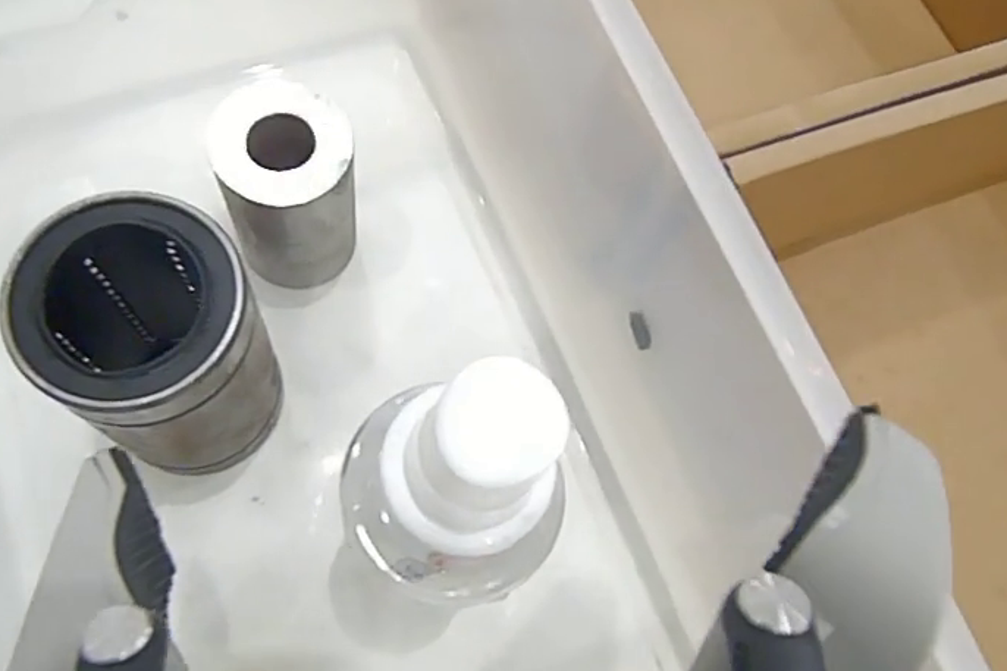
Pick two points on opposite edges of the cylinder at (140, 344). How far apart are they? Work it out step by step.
Physical span ≈ 5.0 cm
Edge pixels: (89, 420), (221, 229)
Span in pixels = √((221 − 89)² + (420 − 229)²) = 232 px
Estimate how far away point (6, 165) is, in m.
0.228
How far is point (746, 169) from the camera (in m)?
0.179
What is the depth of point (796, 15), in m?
0.280
